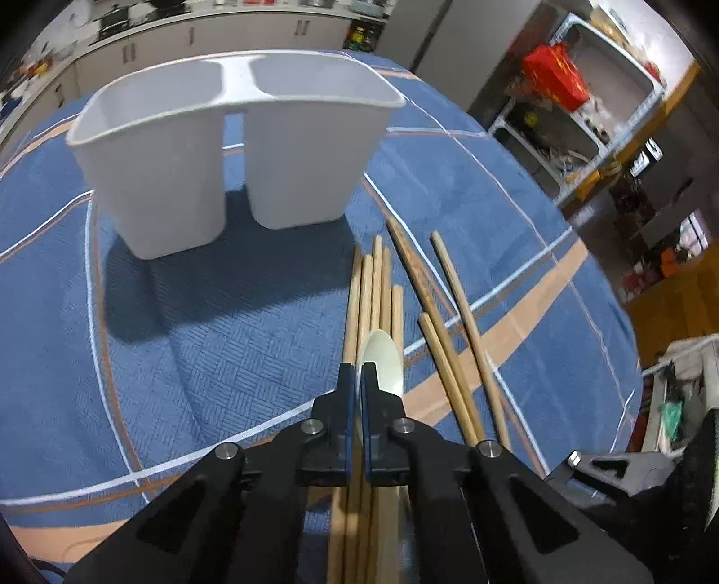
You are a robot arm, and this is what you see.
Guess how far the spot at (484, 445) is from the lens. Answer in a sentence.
That's 6.5 centimeters.
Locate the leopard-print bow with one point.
There isn't a leopard-print bow in this view.
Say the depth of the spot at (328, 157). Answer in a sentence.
It's roughly 12.3 centimeters from the lens.
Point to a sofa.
I can't tell, because I don't see any sofa.
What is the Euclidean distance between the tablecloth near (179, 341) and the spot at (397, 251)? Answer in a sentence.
I get 14.7 centimeters.
